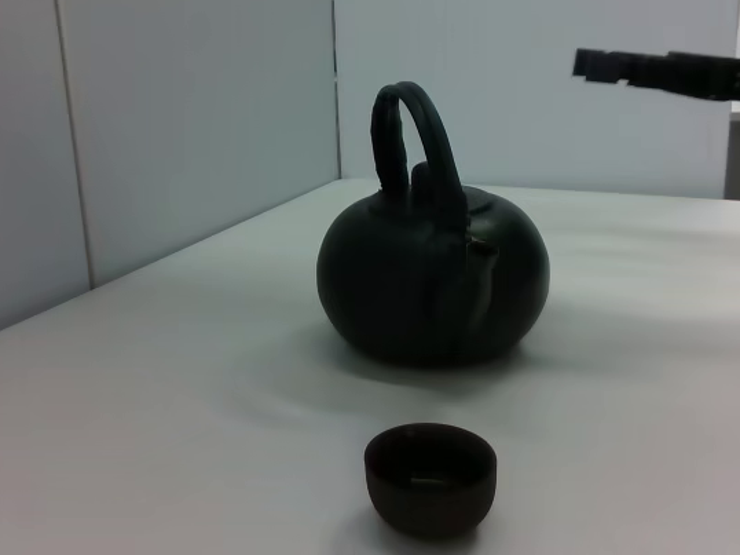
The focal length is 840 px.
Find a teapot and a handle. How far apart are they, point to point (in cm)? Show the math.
Teapot: pixel (435, 265), depth ≈ 42.9 cm
Handle: pixel (388, 148), depth ≈ 51.5 cm
Gap in the image plane ≈ 7.0 cm
Depth gap = 51.5 - 42.9 = 8.6 cm
Distance = √(gap in the image plane² + depth gap²) = √(7.0² + 8.6²) = 11.1 cm
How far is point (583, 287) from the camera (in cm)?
57.9
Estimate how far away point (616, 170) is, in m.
0.834
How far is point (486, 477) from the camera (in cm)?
31.4
